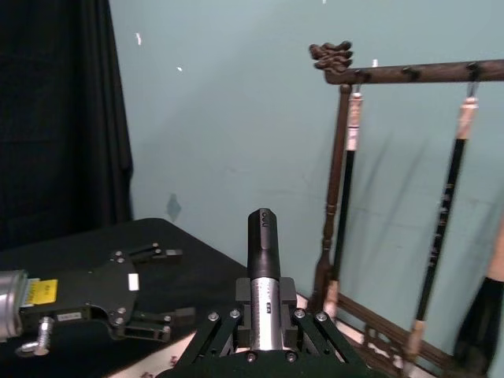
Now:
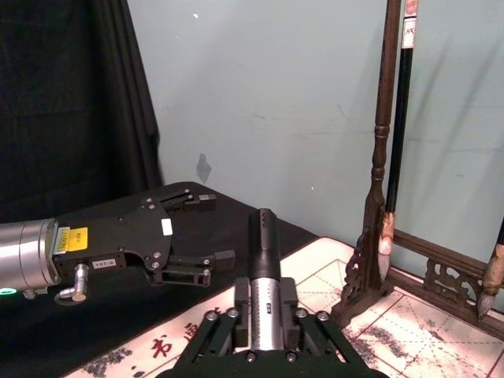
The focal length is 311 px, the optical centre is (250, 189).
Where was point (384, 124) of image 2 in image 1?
[333, 204]
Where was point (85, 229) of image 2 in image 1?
[54, 281]
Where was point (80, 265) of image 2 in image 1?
[46, 318]
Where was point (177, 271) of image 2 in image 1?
[139, 327]
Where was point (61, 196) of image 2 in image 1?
[23, 224]
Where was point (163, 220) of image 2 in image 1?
[130, 275]
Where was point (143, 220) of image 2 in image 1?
[111, 275]
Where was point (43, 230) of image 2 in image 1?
[14, 283]
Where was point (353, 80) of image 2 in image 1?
[314, 152]
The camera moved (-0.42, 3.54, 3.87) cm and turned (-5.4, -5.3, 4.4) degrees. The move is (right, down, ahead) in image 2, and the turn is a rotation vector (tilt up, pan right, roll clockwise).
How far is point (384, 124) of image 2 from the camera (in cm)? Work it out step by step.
Match in image 1: (333, 204)
Lens distortion: small
Without the rotation = (333, 204) rotated by (5.4, 5.3, -4.4) degrees = (365, 167)
Disparity in y = 167 - 124 = 43 px
Pixels from centre = 167 - 189 = -22 px
Depth = (focal length * move down - pixels from centre * move ahead) / disparity = (311 * 3.54 - (-22) * 3.87) / 43 = (1100.94 - (-85.14)) / 43 = 1186.08 / 43 = 27.6 cm
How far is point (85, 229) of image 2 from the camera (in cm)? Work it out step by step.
Match in image 1: (54, 281)
Lens distortion: small
Without the rotation = (54, 281) rotated by (5.4, 5.3, -4.4) degrees = (102, 259)
Disparity in y = 259 - 229 = 30 px
Pixels from centre = 259 - 189 = 70 px
Depth = (focal length * move down - pixels from centre * move ahead) / disparity = (311 * 3.54 - 70 * 3.87) / 30 = (1100.94 - 270.9) / 30 = 830.04 / 30 = 27.7 cm
